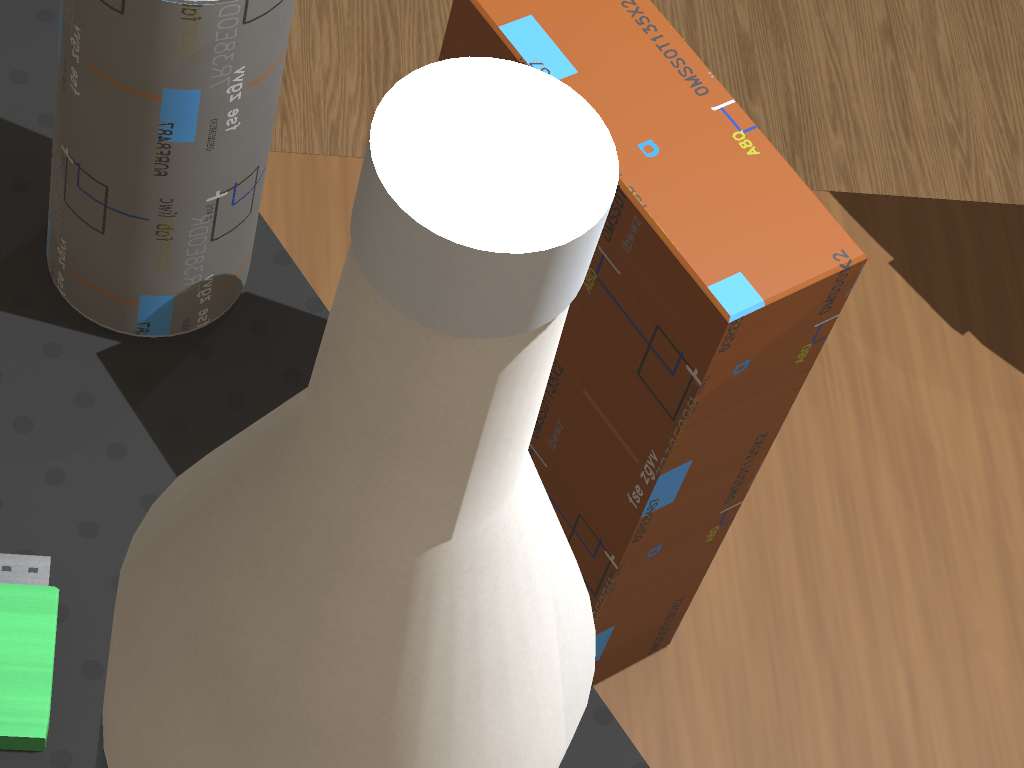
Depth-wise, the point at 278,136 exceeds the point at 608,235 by 44.0 in.
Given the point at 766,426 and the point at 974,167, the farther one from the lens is the point at 974,167.
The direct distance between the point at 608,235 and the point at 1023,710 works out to 8.1 in.
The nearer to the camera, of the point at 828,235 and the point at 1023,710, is the point at 828,235.
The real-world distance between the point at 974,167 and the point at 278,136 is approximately 19.5 in.
